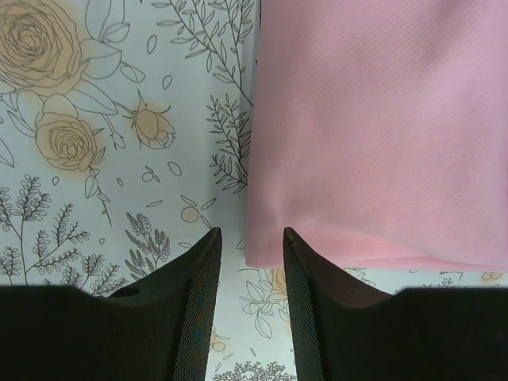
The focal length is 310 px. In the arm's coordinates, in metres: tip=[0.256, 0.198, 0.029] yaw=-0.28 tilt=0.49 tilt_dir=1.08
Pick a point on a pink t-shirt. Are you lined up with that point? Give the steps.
Pink t-shirt: at (381, 119)
Spot straight below the gripper: (248, 221)
Gap right in the image ≈ 0.062 m
Gap up in the image ≈ 0.051 m
Image right, in the arm's axes = (cos(yaw), sin(yaw)) = (cos(-0.28), sin(-0.28)) = (0.961, -0.276)
Image up, in the arm's axes = (-sin(yaw), cos(yaw)) = (0.276, 0.961)
Move = gap right × image right + gap up × image up = 0.062 × (0.961, -0.276) + 0.051 × (0.276, 0.961) = (0.074, 0.032) m
Target = tip + move = (0.256, 0.198) + (0.074, 0.032) = (0.330, 0.230) m
Distance to move = √(0.074² + 0.032²) = 0.081 m
Lined up (within 0.02 m)? 0.081 ≥ 0.02, so no
